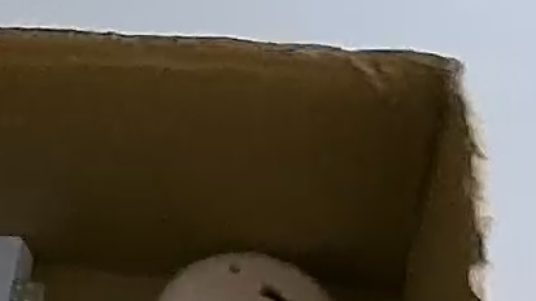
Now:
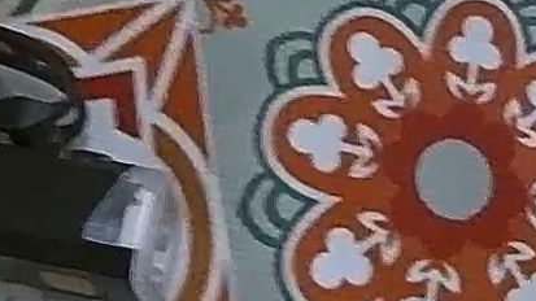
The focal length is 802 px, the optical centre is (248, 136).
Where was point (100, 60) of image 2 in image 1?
out of view
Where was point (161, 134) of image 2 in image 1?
out of view
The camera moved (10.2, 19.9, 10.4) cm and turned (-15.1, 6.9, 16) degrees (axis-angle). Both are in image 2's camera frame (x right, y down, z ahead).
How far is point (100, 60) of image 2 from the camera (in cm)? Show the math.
Same point in image 1: out of view, so can't triangulate
Depth ≈ 17.1 cm
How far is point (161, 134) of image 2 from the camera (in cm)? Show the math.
Same point in image 1: out of view, so can't triangulate
Depth ≈ 16.5 cm
